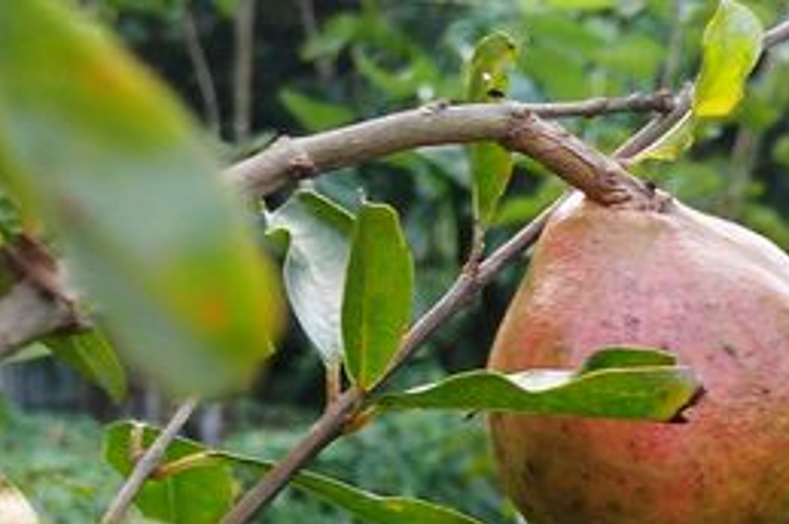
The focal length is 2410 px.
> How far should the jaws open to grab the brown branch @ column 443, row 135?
0.7 cm
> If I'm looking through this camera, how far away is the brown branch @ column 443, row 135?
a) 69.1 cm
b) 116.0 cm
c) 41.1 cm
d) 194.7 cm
c) 41.1 cm
